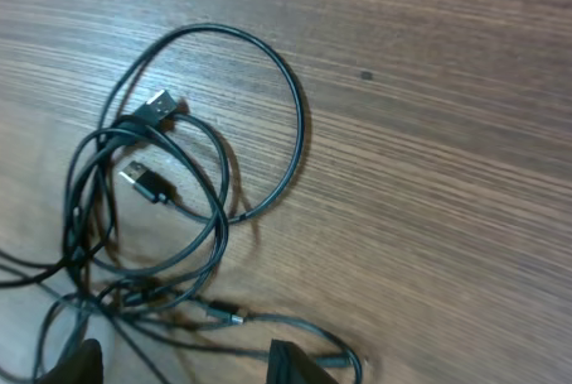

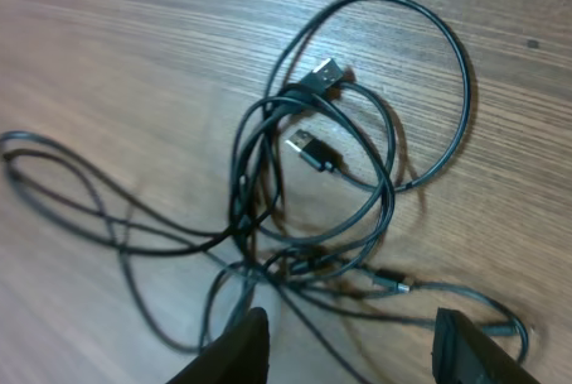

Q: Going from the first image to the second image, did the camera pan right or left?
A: left
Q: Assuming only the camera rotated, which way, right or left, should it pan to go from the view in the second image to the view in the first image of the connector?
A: right
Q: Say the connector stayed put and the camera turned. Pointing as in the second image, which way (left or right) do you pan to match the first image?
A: right
